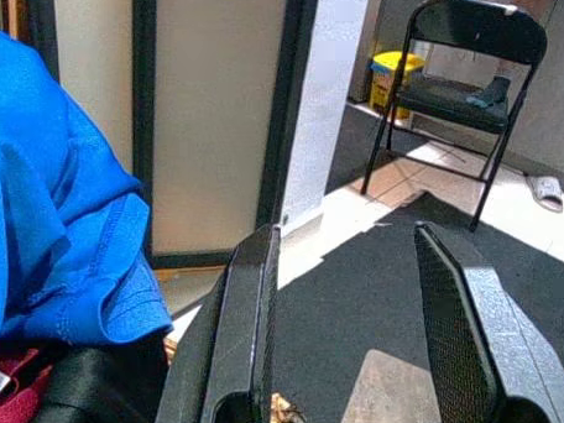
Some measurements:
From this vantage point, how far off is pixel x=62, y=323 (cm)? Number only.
21.4
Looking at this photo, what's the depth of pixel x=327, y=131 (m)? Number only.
1.294
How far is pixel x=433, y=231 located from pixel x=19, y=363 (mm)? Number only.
179
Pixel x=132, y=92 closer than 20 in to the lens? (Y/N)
N
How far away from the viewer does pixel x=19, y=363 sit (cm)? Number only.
20.5
